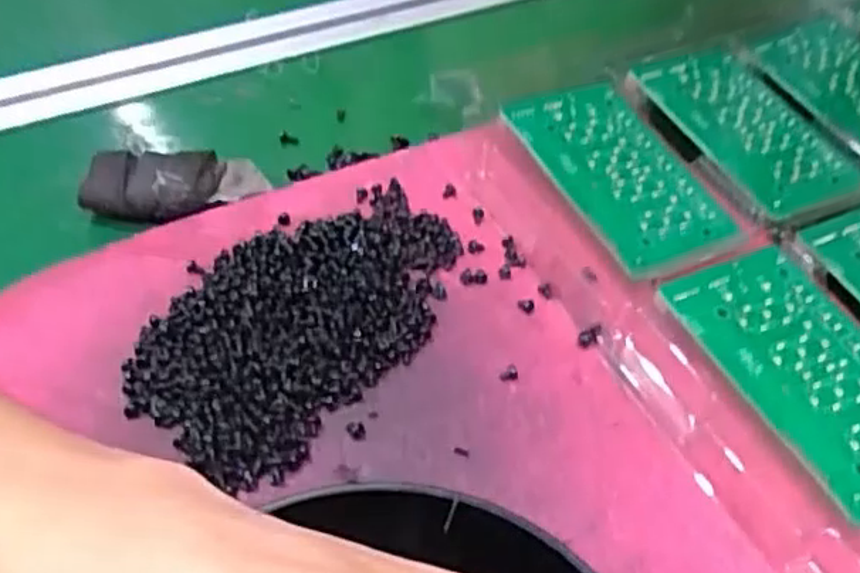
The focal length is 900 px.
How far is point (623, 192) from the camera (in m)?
0.37
